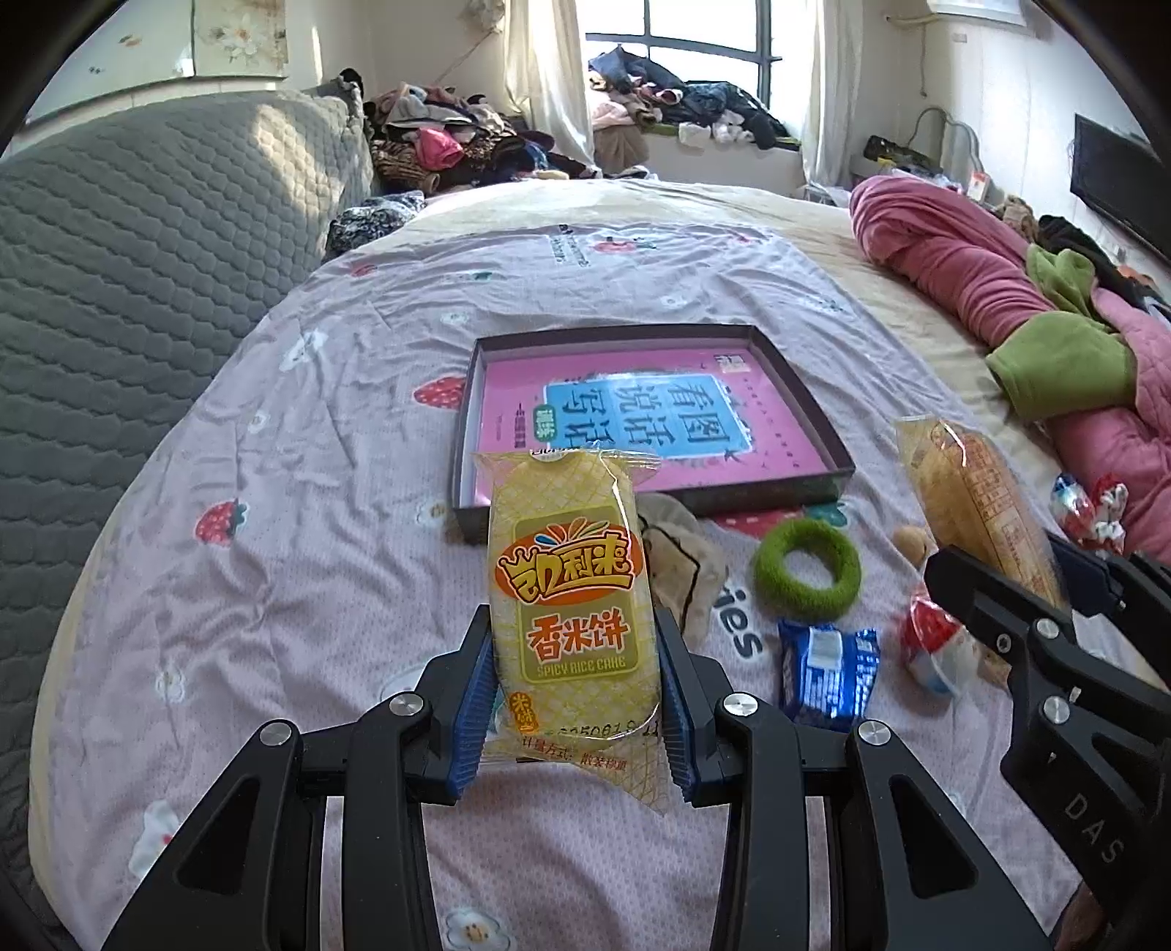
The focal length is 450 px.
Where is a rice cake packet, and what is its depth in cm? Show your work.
Position in the image: (567, 562)
Opposite edges: (493, 632), (654, 627)
Size in pixels = sqrt((654 - 493)**2 + (632 - 627)**2) = 161 px
Physical size ~ 3.8 cm
Depth = focal length * physical size / size in pixels = 450 * 3.8 / 161 = 10.6 cm
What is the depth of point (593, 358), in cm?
45.4
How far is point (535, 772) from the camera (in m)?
0.201
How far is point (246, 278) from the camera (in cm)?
62.5
